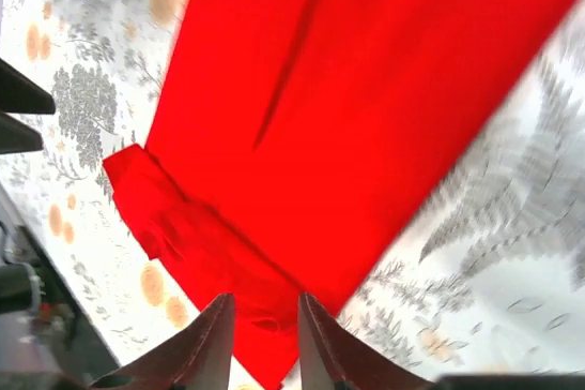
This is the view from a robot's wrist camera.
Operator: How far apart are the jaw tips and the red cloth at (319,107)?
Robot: 13.7 centimetres.
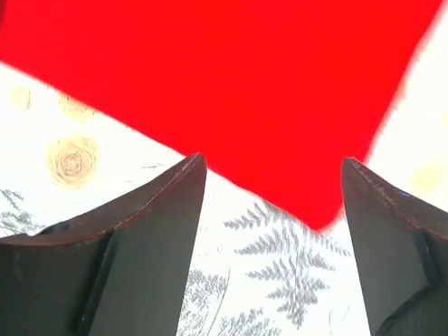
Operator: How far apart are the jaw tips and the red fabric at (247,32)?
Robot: 11.3 centimetres.
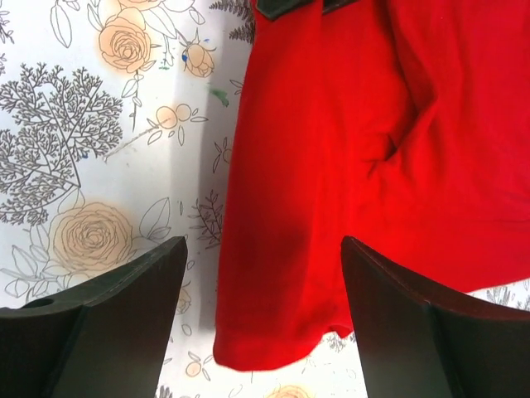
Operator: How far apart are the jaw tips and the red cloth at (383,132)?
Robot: 14.2 centimetres.
